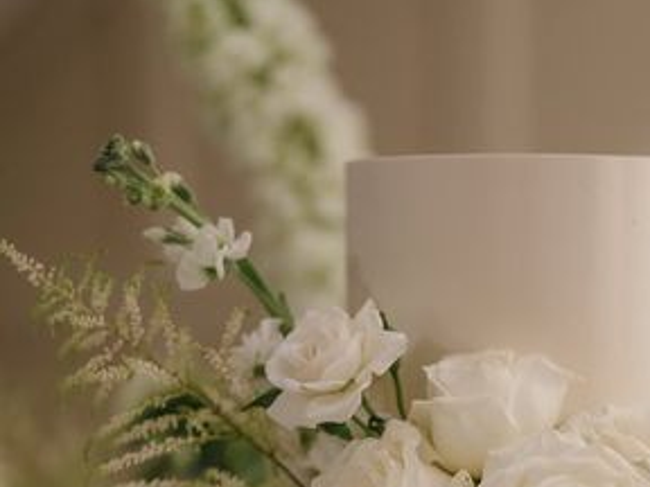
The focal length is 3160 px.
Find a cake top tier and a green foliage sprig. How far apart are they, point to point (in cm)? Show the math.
Cake top tier: pixel (542, 264), depth ≈ 136.4 cm
Green foliage sprig: pixel (183, 204), depth ≈ 131.9 cm
Gap in the image plane ≈ 15.1 cm
Depth gap = 136.4 - 131.9 = 4.5 cm
Distance = √(gap in the image plane² + depth gap²) = √(15.1² + 4.5²) = 15.8 cm
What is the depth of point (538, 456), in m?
1.280
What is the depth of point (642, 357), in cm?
138.3
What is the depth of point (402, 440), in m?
1.308
